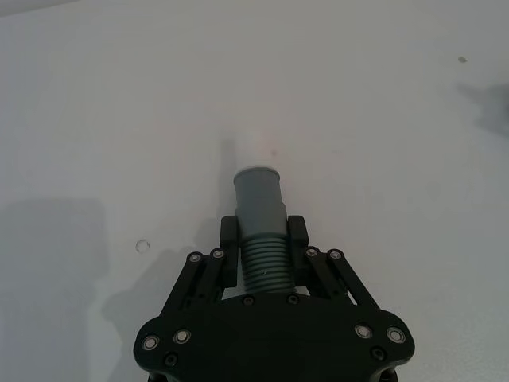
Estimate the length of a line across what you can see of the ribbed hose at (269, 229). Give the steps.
True size ≈ 2.3 cm
Edge pixels: (240, 233), (286, 228)
Apparent size = sqrt((286 - 240)^2 + (233 - 228)^2) = 46 px
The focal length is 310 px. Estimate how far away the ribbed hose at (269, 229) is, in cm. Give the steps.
Depth = focal length * true size / apparent size = 310 * 2.3 / 46 = 15.5 cm
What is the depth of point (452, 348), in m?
0.162
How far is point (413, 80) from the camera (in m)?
0.234
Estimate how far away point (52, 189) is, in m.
0.180
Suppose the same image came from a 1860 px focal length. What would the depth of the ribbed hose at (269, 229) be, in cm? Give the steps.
Depth = focal length * true size / apparent size = 1860 * 2.3 / 46 = 93.0 cm
